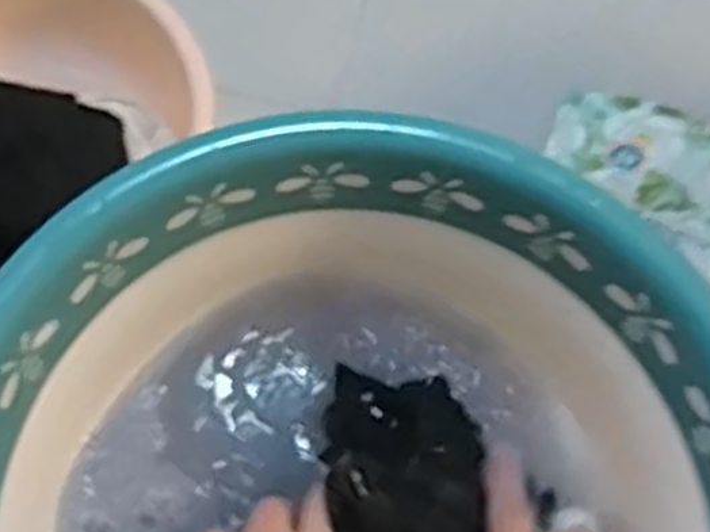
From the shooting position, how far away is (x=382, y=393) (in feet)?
1.82

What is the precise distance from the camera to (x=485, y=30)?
1.01 m

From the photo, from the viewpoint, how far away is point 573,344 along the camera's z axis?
0.68 meters

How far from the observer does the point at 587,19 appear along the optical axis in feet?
3.31

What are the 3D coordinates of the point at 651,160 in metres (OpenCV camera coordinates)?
(0.245, -0.091, 0.907)

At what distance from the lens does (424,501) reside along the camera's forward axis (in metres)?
0.52

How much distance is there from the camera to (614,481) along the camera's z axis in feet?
2.17

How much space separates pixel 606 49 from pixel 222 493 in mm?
623

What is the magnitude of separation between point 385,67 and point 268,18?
122 millimetres

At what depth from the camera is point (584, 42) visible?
1.00 m

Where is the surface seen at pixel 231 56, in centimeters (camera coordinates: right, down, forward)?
(-11.9, -20.3, 101.1)

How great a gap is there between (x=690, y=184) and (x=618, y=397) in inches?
11.80

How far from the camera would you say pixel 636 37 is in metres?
1.00

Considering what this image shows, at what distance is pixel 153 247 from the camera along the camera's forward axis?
527 millimetres

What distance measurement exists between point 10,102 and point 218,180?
37.1cm

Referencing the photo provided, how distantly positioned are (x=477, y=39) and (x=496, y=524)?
0.59 m

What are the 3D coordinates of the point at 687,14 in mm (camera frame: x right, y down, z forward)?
(308, -237, 998)
